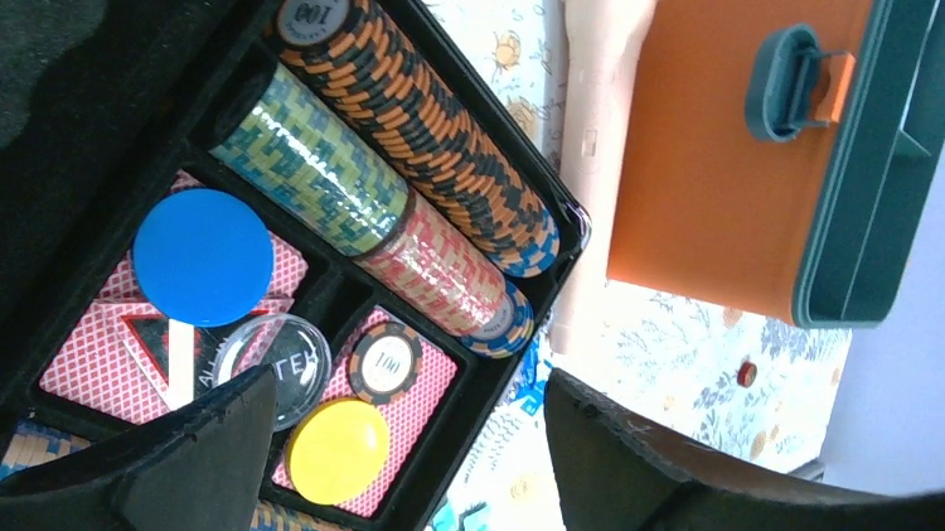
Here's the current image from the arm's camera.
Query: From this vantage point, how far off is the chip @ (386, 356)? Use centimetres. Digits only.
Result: 25.2
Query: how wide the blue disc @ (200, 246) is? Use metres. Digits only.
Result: 0.049
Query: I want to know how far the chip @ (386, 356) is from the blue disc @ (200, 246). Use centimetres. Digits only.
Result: 9.6
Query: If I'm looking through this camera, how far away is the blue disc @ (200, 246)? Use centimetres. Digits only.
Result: 19.4
